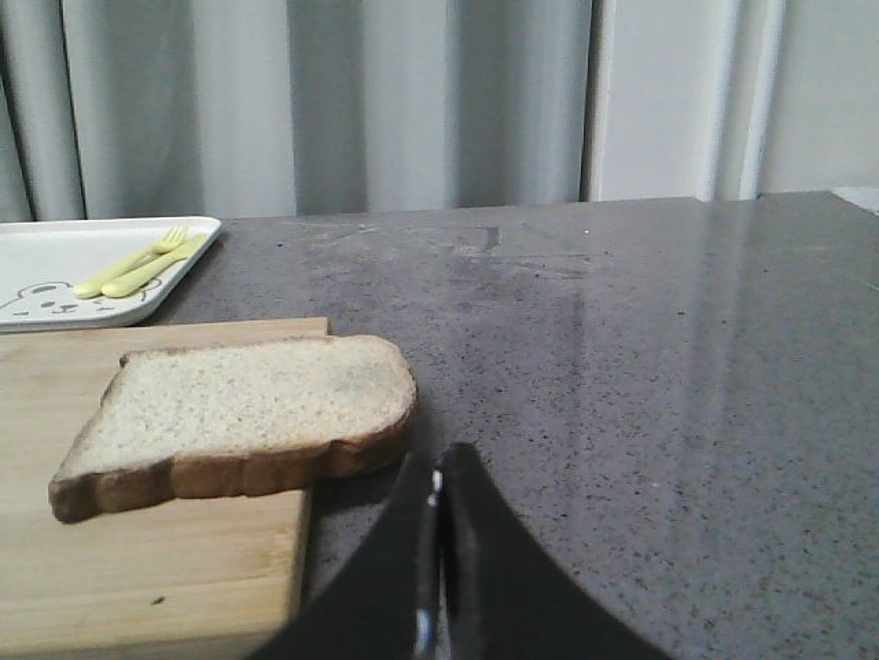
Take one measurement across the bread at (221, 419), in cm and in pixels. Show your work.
Real size ≈ 13.6 cm
Endpoints: (75, 441), (414, 392)
Size in pixels = √((414 − 75)² + (441 − 392)²) = 343 px
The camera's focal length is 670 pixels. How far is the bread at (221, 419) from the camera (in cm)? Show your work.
Distance = focal length × real size ÷ size in pixels = 670 × 13.6 ÷ 343 = 26.6 cm
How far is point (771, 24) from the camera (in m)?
0.68
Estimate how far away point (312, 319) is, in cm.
42.2
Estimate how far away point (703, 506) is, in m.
0.27
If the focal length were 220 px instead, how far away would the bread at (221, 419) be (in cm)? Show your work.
Distance = focal length × real size ÷ size in pixels = 220 × 13.6 ÷ 343 = 8.7 cm
